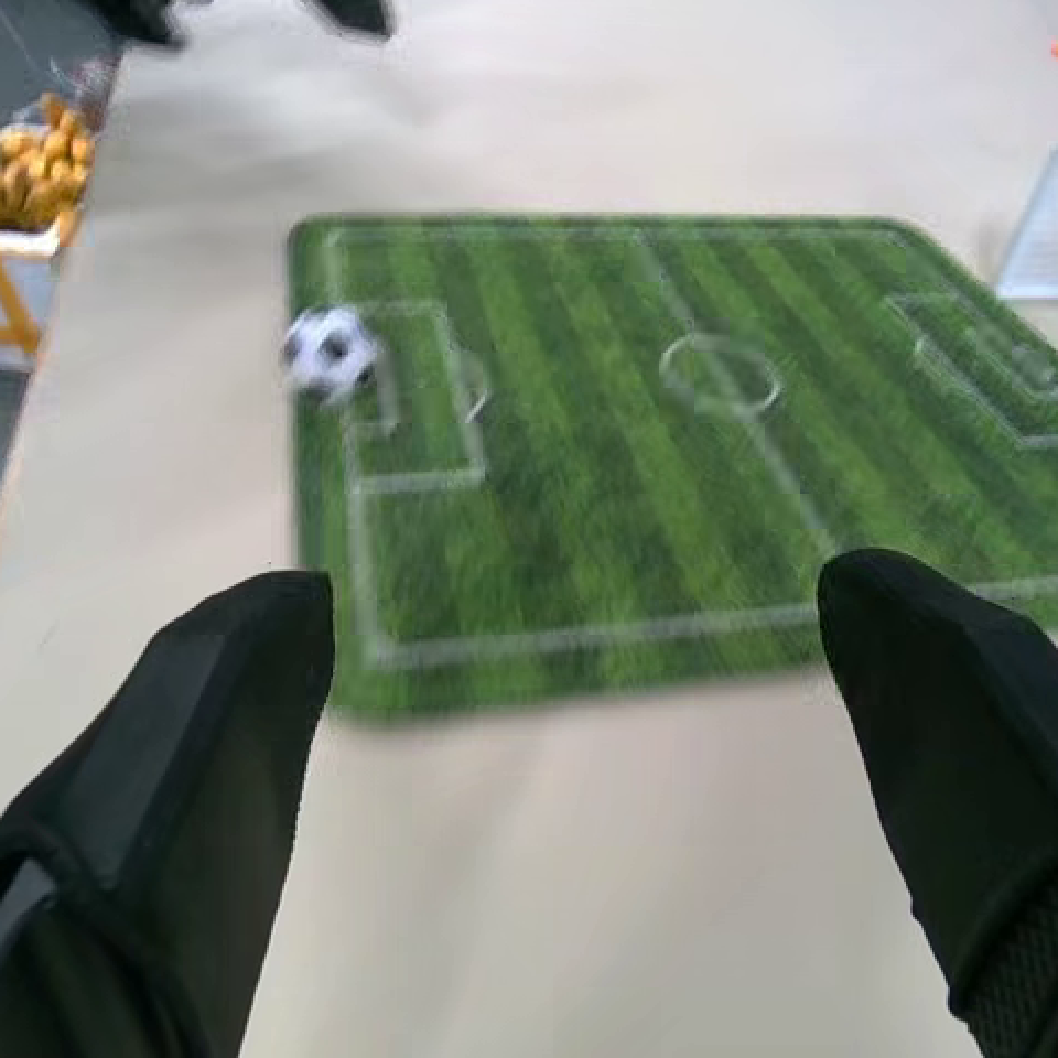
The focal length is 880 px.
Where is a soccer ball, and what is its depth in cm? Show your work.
Pixel: (329, 351)
Endpoints: (298, 317), (359, 387)
Size in pixels = √((359 − 298)² + (387 − 317)²) = 93 px
True size ≈ 2.2 cm
Distance = focal length × true size ÷ size in pixels = 880 × 2.2 ÷ 93 = 20.8 cm
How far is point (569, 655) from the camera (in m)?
0.175
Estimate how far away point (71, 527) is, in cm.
18.6
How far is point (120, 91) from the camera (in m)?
0.355
